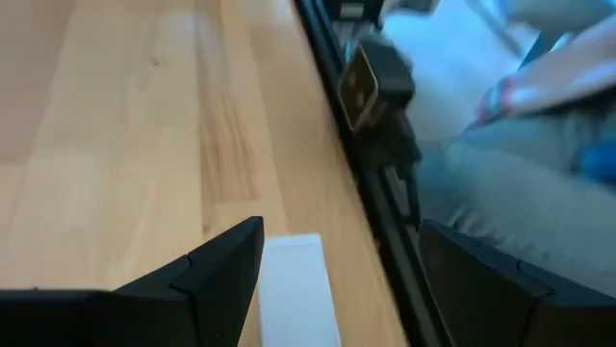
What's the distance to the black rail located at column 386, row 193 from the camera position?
Approximately 20.3 centimeters.
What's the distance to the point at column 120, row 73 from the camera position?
Approximately 22.6 centimeters.
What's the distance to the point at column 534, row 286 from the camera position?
Approximately 6.1 centimeters.
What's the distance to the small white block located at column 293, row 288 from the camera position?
Approximately 14.8 centimeters.
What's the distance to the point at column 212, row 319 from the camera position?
Approximately 6.7 centimeters.
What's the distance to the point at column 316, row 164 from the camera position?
Approximately 21.2 centimeters.
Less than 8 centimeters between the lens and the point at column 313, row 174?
Nope.
